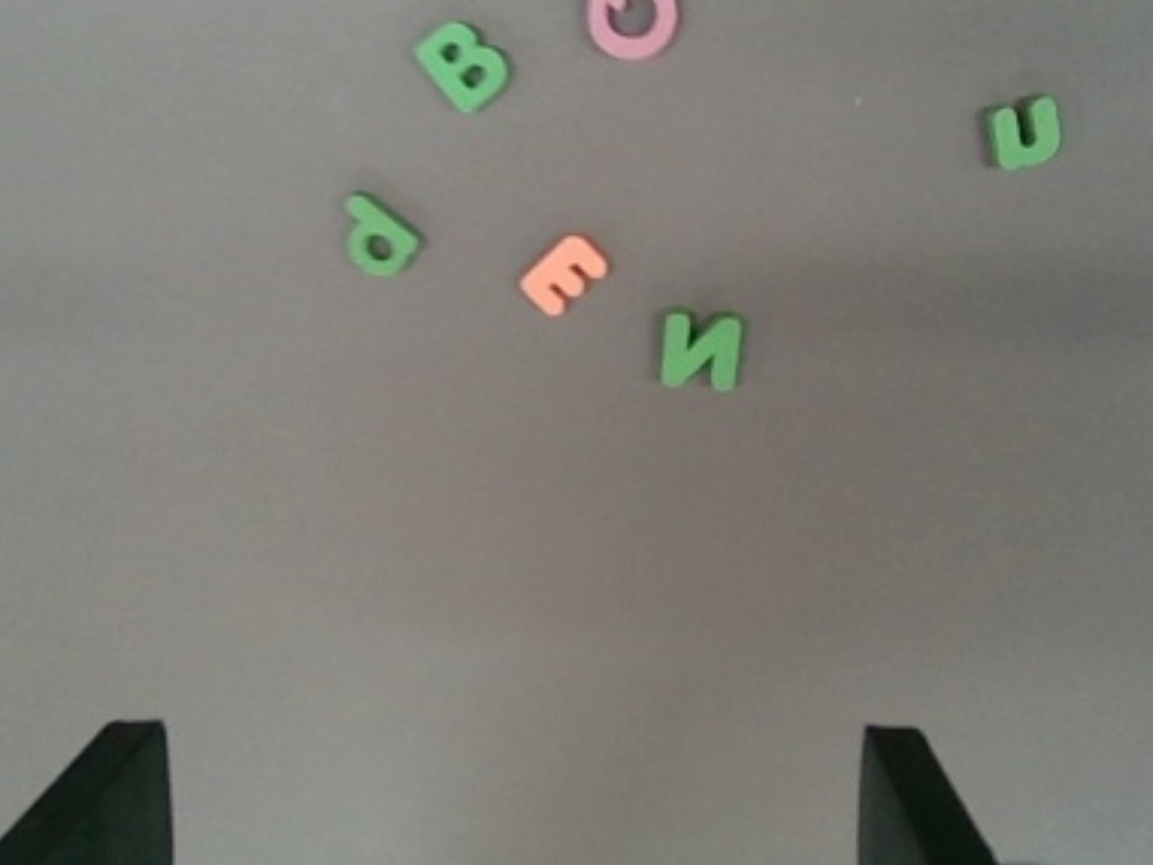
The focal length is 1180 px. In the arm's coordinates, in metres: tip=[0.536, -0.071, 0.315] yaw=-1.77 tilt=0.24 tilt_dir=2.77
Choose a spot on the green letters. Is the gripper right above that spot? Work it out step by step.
Green letters: pixel (461, 71)
Where the gripper would land: (592, 249)
Offset right in the picture ≈ -0.048 m
Offset up in the picture ≈ 0.070 m
Picture right, in the arm's axes = (cos(yaw), sin(yaw)) = (cos(-1.77), sin(-1.77)) = (-0.198, -0.980)
Picture up, in the arm's axes = (-sin(yaw), cos(yaw)) = (0.980, -0.198)
Move = offset right × picture right + offset up × picture up = -0.048 × (-0.198, -0.980) + 0.070 × (0.980, -0.198) = (0.078, 0.033) m
Goal = tip + move = (0.536, -0.071) + (0.078, 0.033) = (0.614, -0.038) m
Distance to move = √(0.078² + 0.033²) = 0.085 m
Lined up (within 0.02 m)? 0.085 ≥ 0.02, so no
